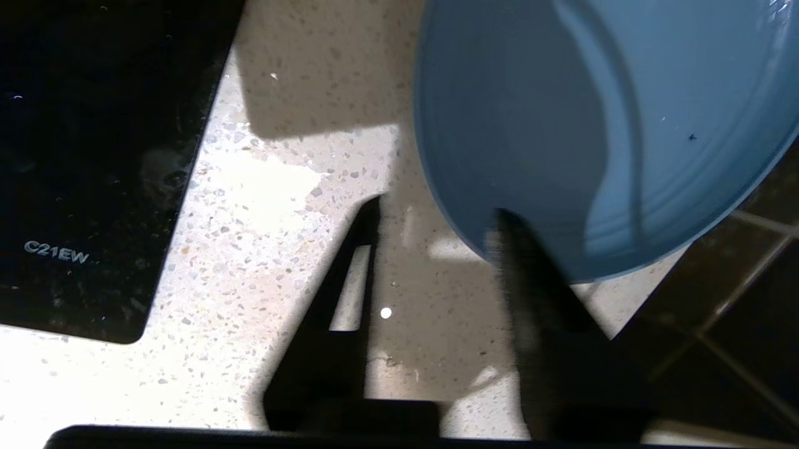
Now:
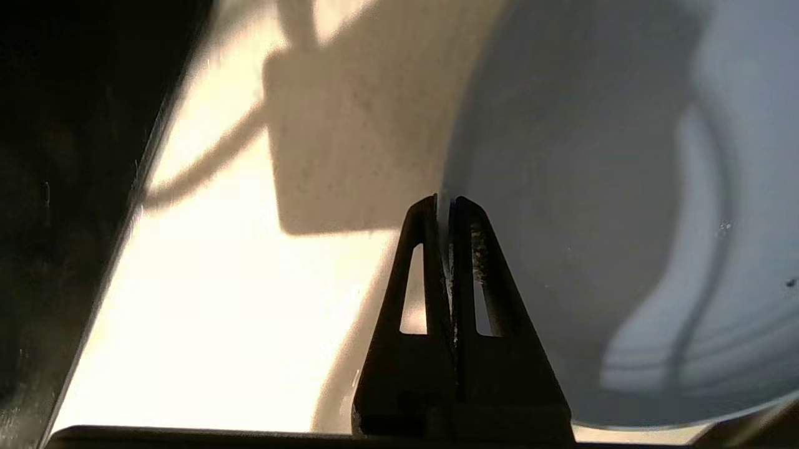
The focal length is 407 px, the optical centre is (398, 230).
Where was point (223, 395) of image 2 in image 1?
[296, 234]
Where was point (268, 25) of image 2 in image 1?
out of view
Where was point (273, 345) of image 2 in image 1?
[337, 178]
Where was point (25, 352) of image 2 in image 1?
[132, 196]
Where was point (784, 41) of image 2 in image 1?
out of view
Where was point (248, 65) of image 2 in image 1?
out of view
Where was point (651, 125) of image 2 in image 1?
out of view
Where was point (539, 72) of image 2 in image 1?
out of view
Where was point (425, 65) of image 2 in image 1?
out of view
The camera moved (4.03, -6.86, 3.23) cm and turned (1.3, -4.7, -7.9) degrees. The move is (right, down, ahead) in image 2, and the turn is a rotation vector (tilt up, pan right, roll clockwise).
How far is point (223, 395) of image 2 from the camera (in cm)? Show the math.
Match in image 1: (296, 234)
Lens distortion: small
Without the rotation = (296, 234) rotated by (-1.3, 4.7, 7.9) degrees = (331, 232)
Parallax in y = 232 - 395 = -163 px
Pixels from centre = 232 - 230 = 2 px
Depth = (focal length × move down - pixels from centre × move ahead) / parallax = (407 × (-6.86) - 2 × 3.23) / (-163) = (-2792.02 - 6.46) / (-163) = -2798.48 / (-163) = 17.2 cm
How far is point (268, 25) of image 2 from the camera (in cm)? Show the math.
Match in image 1: out of view, so can't triangulate
Depth ≈ 10.7 cm
